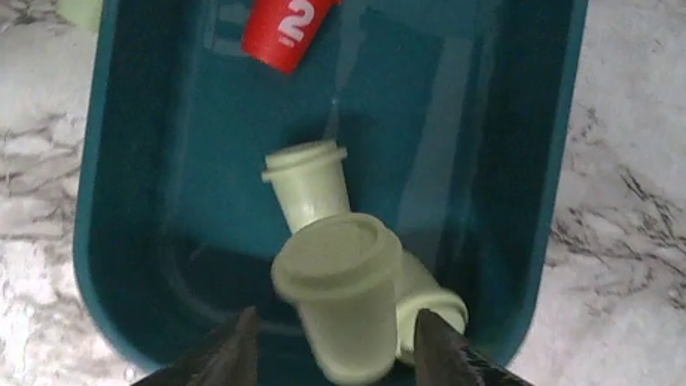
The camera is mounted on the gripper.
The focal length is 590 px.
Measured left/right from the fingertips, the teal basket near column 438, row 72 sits 0.048 meters to the right.
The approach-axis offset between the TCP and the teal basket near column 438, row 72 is 0.151 meters.
